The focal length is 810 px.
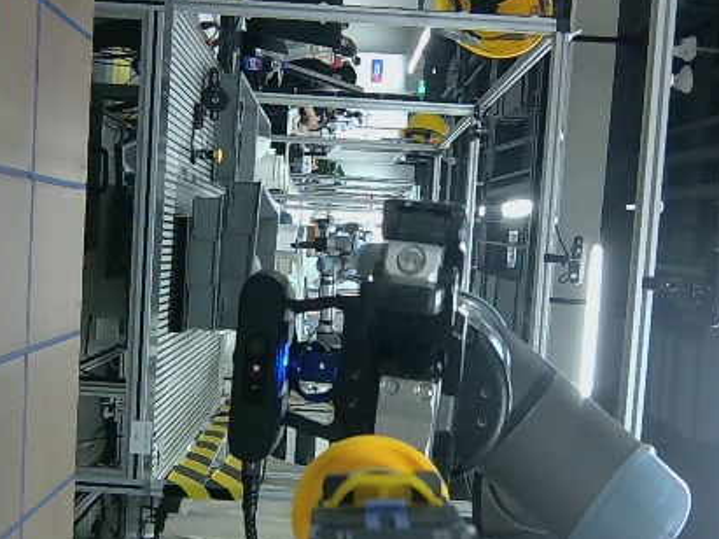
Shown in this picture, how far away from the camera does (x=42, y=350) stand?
1.15 meters

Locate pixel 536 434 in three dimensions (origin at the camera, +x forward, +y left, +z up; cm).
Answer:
(44.2, -9.6, -9.0)

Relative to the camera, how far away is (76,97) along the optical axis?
4.012 feet

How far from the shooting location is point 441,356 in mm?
299

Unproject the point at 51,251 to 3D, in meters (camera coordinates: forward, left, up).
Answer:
(1.159, 0.447, 0.027)

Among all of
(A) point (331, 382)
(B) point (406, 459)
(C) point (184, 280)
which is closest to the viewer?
(B) point (406, 459)

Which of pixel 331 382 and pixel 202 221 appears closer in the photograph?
pixel 331 382

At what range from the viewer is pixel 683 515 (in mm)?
452

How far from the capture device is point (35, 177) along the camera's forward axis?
108.6 centimetres

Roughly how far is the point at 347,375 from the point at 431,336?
0.144 ft

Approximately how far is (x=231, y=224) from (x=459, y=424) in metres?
1.66

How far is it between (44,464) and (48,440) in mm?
37

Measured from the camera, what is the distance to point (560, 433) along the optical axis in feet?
1.45

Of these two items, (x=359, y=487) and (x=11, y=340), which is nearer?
(x=359, y=487)

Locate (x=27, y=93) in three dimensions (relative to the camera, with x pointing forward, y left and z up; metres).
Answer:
(1.034, 0.429, 0.227)

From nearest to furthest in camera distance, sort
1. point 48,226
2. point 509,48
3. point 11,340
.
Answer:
1. point 11,340
2. point 48,226
3. point 509,48

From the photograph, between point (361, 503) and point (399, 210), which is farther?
point (399, 210)

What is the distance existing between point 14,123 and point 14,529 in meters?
0.55

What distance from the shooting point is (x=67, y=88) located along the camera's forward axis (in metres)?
1.18

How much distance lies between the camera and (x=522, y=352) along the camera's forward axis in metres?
0.47

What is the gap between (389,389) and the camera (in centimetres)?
29.3

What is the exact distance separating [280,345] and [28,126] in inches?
32.71

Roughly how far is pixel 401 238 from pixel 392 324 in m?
0.03
